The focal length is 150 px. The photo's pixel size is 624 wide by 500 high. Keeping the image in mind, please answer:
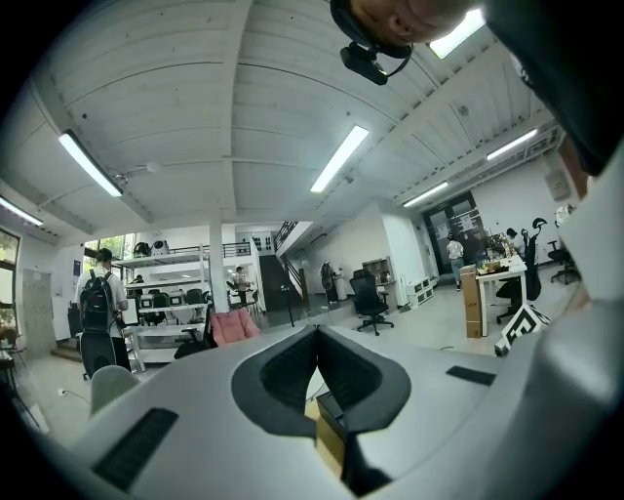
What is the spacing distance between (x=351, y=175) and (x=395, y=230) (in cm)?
202.4

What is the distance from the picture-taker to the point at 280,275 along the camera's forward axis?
5551 mm

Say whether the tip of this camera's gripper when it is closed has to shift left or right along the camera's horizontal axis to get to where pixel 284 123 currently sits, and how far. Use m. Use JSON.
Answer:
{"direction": "left", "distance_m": 0.362}

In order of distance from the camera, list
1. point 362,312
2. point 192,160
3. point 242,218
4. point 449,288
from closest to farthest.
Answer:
point 192,160 < point 362,312 < point 242,218 < point 449,288

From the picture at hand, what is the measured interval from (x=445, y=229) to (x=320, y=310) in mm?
4799

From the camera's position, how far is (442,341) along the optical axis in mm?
1445

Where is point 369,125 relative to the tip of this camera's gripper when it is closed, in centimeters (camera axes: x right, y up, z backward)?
(67.3, 167.0, -138.1)

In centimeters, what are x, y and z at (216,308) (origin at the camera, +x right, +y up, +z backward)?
(-178.2, -101.3, -229.8)

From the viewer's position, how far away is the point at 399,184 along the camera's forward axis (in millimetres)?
2999

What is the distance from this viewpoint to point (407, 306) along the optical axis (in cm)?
314.1

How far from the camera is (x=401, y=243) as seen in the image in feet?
11.732

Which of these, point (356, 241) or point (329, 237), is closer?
point (356, 241)

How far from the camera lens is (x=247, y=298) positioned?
4.711 metres

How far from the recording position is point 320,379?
609 mm

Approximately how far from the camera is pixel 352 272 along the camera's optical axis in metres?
4.442

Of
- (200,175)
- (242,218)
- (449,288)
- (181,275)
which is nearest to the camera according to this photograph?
(200,175)

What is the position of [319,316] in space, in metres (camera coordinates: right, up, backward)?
(0.086, -1.509, -3.283)

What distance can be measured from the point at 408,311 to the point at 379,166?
10.265 ft

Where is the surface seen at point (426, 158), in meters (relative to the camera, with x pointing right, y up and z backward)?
(2.093, 1.765, -2.133)

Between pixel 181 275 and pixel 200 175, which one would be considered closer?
pixel 200 175

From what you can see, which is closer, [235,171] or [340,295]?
[235,171]

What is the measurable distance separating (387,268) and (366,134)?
116.38 inches

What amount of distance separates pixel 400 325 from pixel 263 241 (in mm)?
5667

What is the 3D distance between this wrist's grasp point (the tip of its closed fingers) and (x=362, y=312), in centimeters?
265.8

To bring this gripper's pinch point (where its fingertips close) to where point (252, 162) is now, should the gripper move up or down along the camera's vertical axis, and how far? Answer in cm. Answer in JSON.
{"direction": "up", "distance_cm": 132.3}

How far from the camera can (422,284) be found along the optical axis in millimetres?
3217

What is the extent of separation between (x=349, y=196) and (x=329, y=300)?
3.028 metres
